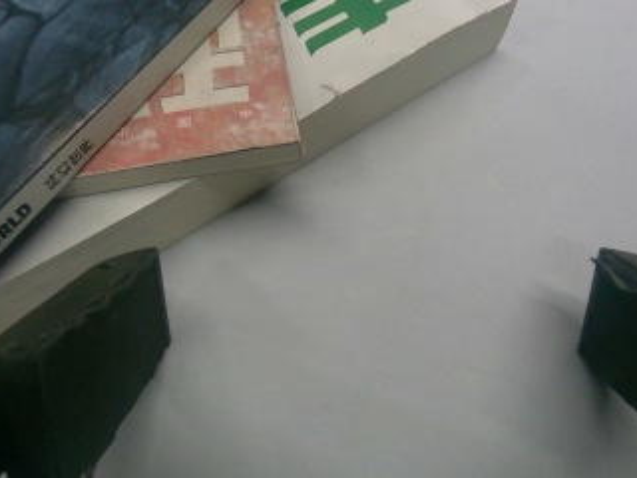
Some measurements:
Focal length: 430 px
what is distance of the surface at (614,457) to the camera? The surface at (614,457) is at a depth of 3.3 inches.
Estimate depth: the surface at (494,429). The surface at (494,429) is at a depth of 3.4 inches.
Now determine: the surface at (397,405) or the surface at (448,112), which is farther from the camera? Depth comparison of the surface at (397,405) and the surface at (448,112): the farther is the surface at (448,112).
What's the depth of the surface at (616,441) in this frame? Relative to the camera, the surface at (616,441) sits at a depth of 3.3 inches.
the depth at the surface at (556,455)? By my estimate, the surface at (556,455) is 3.3 inches from the camera.
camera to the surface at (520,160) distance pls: The surface at (520,160) is at a depth of 4.5 inches.
